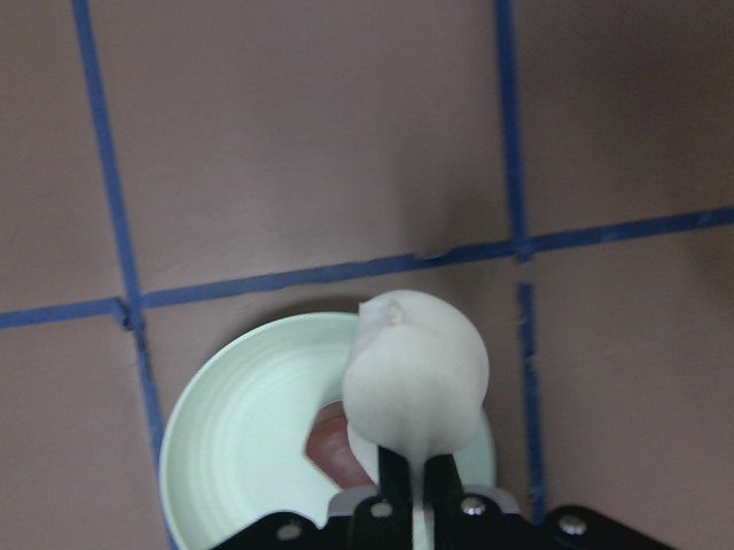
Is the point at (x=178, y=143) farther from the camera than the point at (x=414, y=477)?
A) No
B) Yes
B
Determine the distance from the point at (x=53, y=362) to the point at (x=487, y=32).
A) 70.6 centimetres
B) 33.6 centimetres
B
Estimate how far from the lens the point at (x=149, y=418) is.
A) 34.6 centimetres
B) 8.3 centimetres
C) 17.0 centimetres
A
